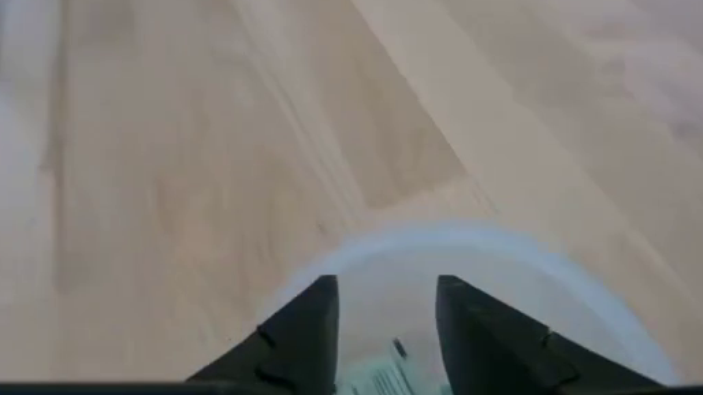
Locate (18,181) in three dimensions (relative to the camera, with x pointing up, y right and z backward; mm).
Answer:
(9, -177, -230)

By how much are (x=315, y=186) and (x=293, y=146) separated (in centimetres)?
2.9

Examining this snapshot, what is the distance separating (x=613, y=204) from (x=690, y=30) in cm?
13.2

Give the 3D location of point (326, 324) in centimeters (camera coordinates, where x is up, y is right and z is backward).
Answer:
(-2.3, -0.5, -7.9)

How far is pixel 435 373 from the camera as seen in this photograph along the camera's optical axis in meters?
0.152

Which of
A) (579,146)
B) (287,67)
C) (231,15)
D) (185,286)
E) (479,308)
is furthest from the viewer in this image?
(231,15)

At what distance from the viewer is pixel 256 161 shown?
223mm

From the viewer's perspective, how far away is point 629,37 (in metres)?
0.249

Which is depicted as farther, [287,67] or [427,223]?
[287,67]

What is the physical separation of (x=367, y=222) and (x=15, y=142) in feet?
0.686

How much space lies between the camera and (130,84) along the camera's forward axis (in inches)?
10.58

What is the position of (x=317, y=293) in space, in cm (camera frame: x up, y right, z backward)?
(-2.0, -0.7, -9.2)

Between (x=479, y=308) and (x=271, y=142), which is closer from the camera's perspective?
(x=479, y=308)

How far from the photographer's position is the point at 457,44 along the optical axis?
0.261 metres

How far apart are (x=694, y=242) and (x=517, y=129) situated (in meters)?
0.086

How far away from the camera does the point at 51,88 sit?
27.4 centimetres

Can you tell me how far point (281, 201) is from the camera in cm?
20.7

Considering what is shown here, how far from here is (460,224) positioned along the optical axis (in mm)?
190

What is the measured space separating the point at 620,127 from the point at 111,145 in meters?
0.259

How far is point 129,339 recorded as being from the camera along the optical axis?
0.571 feet

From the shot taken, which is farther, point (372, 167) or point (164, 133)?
point (164, 133)

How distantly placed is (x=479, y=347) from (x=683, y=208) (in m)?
0.156

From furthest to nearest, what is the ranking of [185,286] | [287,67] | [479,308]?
[287,67] → [185,286] → [479,308]
